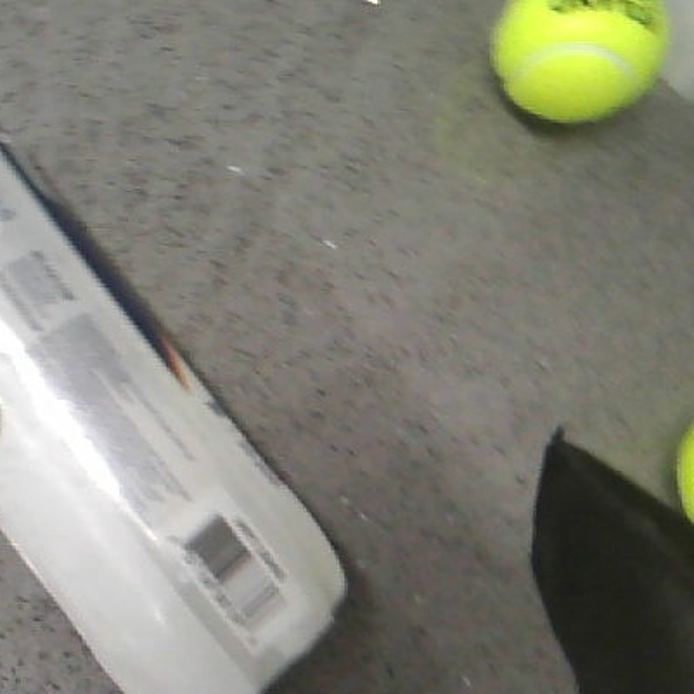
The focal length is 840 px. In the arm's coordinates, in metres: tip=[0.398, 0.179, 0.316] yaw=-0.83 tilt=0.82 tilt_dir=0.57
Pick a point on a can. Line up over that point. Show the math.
Can: pixel (186, 563)
Spot straight below the gripper: (166, 604)
Gap right in the picture ≈ 0.005 m
Gap up in the picture ≈ 0.010 m
Picture right, in the arm's axes = (cos(yaw), sin(yaw)) = (cos(-0.83), sin(-0.83)) = (0.675, -0.738)
Picture up, in the arm's axes = (-sin(yaw), cos(yaw)) = (0.738, 0.675)
Move = gap right · picture right + gap up · picture up = 0.005 · (0.675, -0.738) + 0.010 · (0.738, 0.675) = (0.011, 0.003) m
Target = tip + move = (0.398, 0.179) + (0.011, 0.003) = (0.409, 0.182) m
Length of the move = √(0.011² + 0.003²) = 0.011 m
Lined up already (within 0.02 m)? 0.011 < 0.02, so yes
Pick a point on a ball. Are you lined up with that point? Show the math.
Ball: pixel (580, 35)
Spot straight below the gripper: (166, 604)
Gap right in the picture ≈ 0.159 m
Gap up in the picture ≈ 0.207 m
Picture right, in the arm's axes = (cos(yaw), sin(yaw)) = (cos(-0.83), sin(-0.83)) = (0.675, -0.738)
Picture up, in the arm's axes = (-sin(yaw), cos(yaw)) = (0.738, 0.675)
Move = gap right · picture right + gap up · picture up = 0.159 · (0.675, -0.738) + 0.207 · (0.738, 0.675) = (0.260, 0.022) m
Target = tip + move = (0.398, 0.179) + (0.260, 0.022) = (0.658, 0.201) m
Length of the move = √(0.260² + 0.022²) = 0.261 m
Lined up (within 0.02 m)? 0.261 ≥ 0.02, so no
